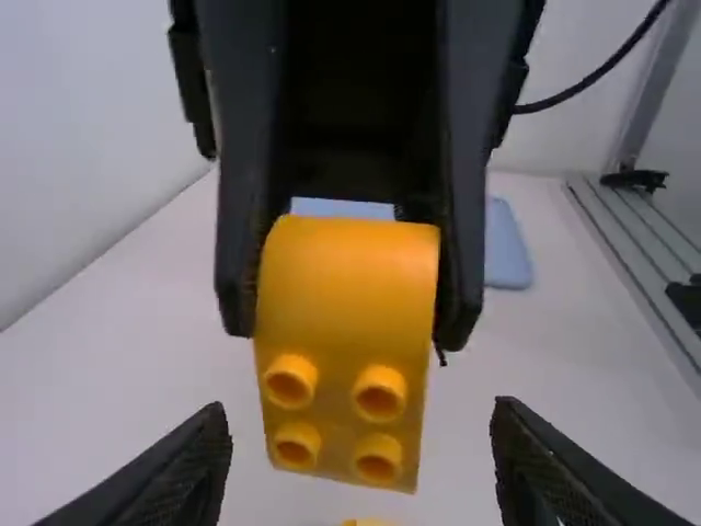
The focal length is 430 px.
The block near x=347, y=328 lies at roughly seven centimetres from the camera.
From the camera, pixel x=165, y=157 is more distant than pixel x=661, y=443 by thirty-two centimetres.
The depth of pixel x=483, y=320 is forty-eight centimetres.
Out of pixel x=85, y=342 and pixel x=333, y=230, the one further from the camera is pixel x=85, y=342.
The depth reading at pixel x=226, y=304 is seven centimetres.
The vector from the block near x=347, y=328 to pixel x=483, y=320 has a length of forty-four centimetres.
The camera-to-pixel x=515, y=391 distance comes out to thirty-nine centimetres.
